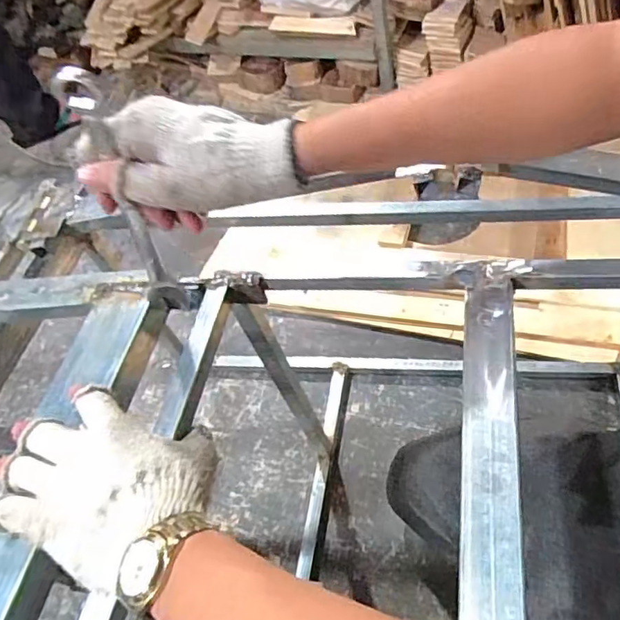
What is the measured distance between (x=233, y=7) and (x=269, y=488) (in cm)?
116.6

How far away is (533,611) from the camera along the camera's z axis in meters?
0.469

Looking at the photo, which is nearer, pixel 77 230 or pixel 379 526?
pixel 77 230

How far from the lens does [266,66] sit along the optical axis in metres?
1.445

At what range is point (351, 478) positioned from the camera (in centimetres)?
81.8

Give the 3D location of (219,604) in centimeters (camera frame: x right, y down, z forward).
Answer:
(-3.9, 13.8, 27.0)

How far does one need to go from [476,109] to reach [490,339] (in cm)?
17.4

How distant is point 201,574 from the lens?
292 mm

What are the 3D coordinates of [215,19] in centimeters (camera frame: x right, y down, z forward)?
(-21.2, -72.0, 142.3)

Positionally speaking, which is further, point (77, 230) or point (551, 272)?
point (77, 230)

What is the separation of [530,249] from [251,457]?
0.601 meters

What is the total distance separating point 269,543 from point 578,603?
450mm

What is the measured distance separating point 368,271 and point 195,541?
0.760 meters

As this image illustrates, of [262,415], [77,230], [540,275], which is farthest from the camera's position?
[262,415]

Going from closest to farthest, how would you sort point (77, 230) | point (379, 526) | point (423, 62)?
point (77, 230)
point (379, 526)
point (423, 62)

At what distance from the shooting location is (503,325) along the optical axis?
0.422 m

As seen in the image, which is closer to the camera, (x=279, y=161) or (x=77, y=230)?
(x=279, y=161)

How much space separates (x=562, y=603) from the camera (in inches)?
18.09

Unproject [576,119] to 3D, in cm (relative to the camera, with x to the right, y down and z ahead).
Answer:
(19.7, -13.9, 37.3)

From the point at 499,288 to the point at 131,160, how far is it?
29.2 cm

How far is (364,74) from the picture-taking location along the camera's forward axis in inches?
52.74

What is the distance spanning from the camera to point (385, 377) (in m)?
0.905

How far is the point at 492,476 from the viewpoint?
0.352m
